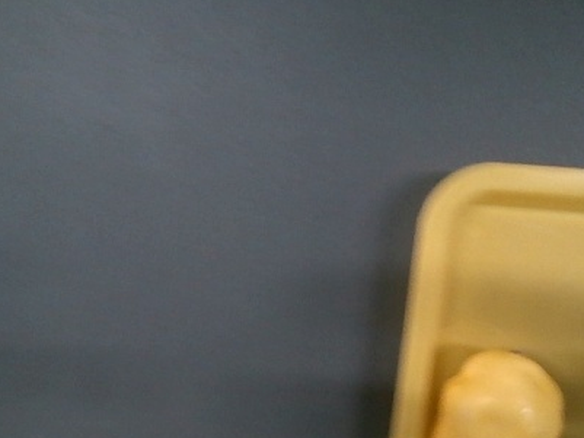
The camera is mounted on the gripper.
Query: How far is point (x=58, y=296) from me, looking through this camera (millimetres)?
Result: 341 mm
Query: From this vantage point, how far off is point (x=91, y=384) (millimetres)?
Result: 346 mm
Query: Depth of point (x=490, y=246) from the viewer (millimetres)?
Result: 330 mm
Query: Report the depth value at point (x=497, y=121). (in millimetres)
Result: 326 mm
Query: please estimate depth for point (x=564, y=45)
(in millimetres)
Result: 322 mm
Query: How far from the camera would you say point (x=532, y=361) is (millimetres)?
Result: 319 mm
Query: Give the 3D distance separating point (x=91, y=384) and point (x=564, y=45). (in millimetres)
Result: 339 mm
